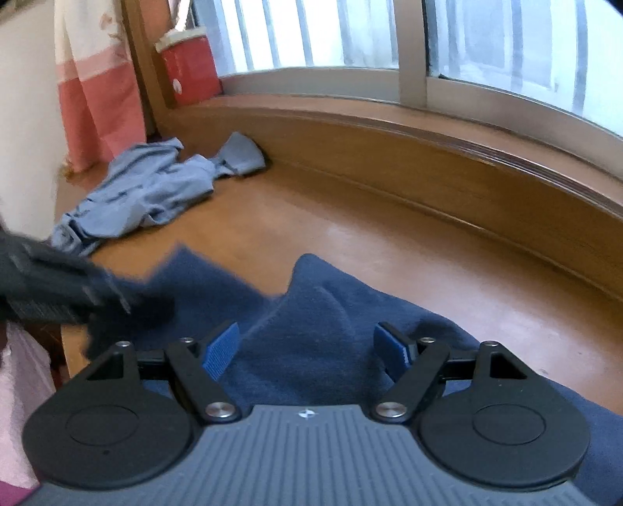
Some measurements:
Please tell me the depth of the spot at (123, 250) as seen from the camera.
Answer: 0.332 m
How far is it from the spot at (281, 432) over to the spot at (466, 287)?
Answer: 0.212 m
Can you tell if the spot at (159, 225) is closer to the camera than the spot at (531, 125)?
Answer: No
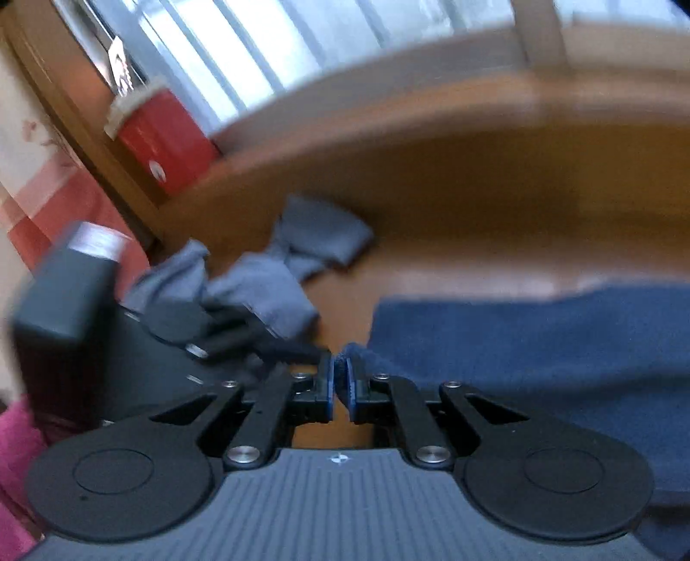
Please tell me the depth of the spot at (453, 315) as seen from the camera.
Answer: 0.198 m
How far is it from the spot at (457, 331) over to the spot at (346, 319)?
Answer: 0.101 m
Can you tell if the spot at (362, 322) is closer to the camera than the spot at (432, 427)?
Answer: No
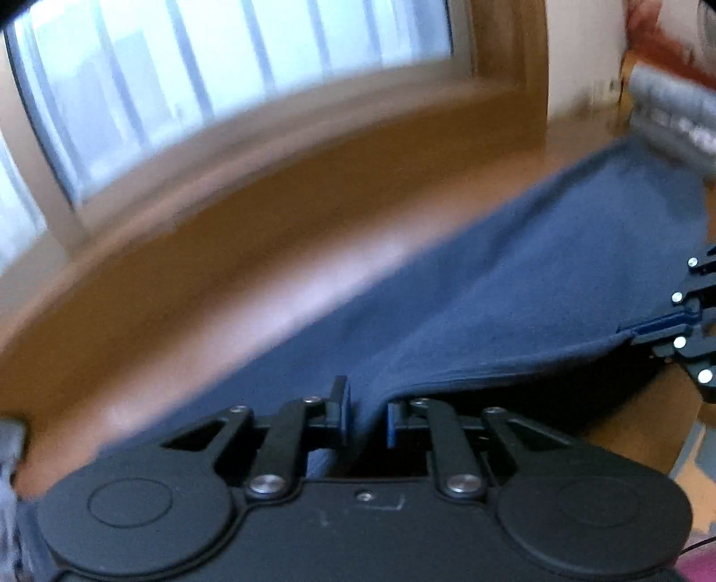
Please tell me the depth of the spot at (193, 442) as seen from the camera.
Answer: 0.075 m
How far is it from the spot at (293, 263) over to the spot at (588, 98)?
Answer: 0.793 m
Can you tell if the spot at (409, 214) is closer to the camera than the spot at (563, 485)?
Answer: No
